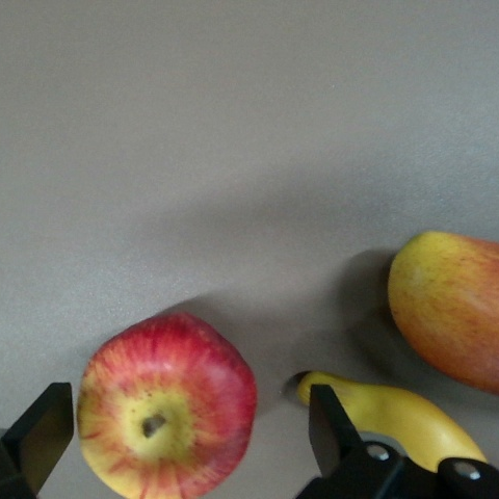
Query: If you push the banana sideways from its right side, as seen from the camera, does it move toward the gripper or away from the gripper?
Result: toward the gripper
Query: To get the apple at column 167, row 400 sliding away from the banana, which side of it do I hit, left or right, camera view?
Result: right
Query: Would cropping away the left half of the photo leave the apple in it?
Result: no
